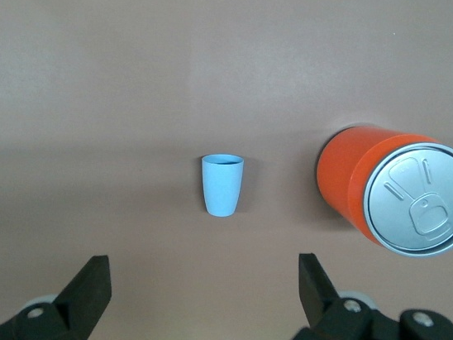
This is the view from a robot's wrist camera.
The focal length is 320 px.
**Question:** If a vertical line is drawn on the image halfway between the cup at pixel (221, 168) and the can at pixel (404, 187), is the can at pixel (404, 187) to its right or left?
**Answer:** Right

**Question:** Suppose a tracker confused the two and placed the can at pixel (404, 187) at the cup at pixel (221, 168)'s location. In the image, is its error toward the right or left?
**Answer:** Left

